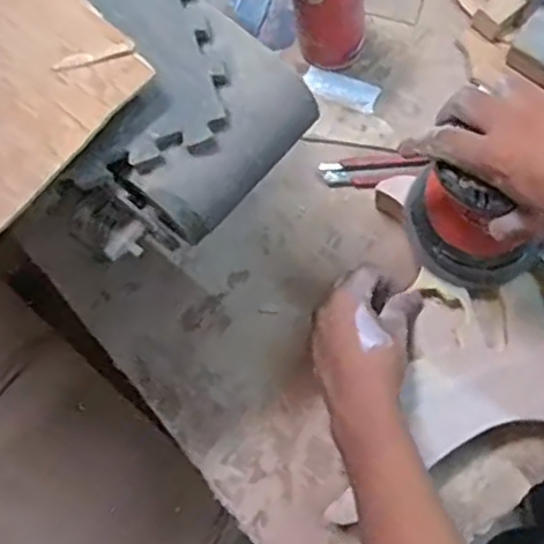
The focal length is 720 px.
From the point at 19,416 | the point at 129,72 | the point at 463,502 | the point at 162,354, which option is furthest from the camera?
the point at 19,416

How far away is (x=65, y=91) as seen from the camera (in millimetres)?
392

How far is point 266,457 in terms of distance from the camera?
0.605 meters

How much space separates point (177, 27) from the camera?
0.420 meters

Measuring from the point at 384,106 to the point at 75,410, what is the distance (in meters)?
0.722

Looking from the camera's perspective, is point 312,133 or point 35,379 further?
point 35,379

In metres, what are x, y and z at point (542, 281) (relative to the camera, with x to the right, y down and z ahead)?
(0.231, 0.008, 0.585)

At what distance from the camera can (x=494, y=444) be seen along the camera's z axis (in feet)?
1.920

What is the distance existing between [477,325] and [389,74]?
0.260m

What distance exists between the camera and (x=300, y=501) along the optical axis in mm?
597

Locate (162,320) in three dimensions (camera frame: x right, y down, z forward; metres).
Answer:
(-0.092, 0.043, 0.649)

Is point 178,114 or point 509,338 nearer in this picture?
point 178,114

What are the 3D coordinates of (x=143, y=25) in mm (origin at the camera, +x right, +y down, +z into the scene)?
(-69, -137, 414)

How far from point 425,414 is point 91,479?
688 millimetres

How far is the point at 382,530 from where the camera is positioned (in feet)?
1.335

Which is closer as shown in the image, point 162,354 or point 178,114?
point 178,114

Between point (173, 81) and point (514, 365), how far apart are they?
1.161 feet

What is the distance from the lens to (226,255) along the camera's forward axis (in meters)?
0.660

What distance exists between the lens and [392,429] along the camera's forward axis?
0.472 meters

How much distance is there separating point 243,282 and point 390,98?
0.224 metres

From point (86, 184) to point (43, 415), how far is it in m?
0.800

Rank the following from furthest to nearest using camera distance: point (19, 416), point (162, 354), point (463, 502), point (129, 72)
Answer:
point (19, 416) > point (162, 354) > point (463, 502) > point (129, 72)

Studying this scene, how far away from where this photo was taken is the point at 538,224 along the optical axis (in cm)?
43.9
